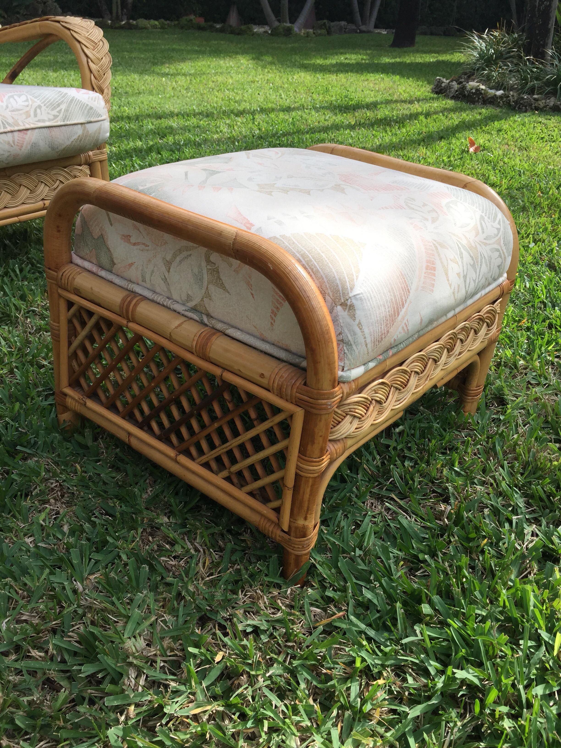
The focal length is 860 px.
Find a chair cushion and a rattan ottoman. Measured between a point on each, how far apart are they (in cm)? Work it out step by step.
Chair cushion: at (331, 235), depth ≈ 124.8 cm
Rattan ottoman: at (273, 312), depth ≈ 123.8 cm
Gap in the image plane ≈ 14.1 cm
Depth gap = 124.8 − 123.8 = 1.0 cm
Distance = √(gap in the image plane² + depth gap²) = √(14.1² + 1.0²) = 14.1 cm
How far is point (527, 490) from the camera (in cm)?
155.9
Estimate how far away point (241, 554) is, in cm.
141.4
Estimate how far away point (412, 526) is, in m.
1.46
